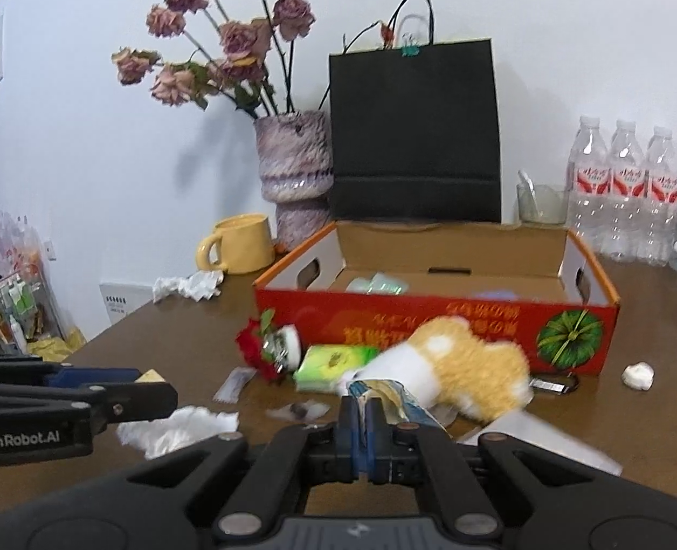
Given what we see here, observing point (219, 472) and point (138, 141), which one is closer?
point (219, 472)

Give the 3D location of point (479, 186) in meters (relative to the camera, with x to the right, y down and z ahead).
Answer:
(0.193, -0.126, 0.522)

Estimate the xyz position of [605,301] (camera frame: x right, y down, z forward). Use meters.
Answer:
(0.231, 0.019, 0.292)

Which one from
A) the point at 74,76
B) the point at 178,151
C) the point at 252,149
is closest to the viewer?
the point at 252,149

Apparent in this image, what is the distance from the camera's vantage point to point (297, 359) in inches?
13.48

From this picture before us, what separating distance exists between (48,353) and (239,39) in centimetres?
154.9

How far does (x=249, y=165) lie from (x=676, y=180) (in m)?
0.79

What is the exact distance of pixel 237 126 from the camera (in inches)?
30.99

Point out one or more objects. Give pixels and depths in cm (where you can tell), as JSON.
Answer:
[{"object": "crumpled foil wrapper", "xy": [382, 392]}, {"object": "sponge", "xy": [151, 377]}, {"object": "open red cardboard box", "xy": [433, 310], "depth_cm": 31.9}, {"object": "small white wad", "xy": [637, 375], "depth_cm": 26.5}]

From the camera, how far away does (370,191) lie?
0.60m

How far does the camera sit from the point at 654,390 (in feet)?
0.84

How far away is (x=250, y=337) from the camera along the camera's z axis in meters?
0.34

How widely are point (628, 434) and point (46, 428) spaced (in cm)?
34.0

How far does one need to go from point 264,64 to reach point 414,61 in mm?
217

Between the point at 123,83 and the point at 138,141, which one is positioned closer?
the point at 123,83

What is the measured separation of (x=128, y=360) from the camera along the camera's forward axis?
41.4 cm

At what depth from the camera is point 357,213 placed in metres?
0.62

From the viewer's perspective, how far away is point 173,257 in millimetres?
1008
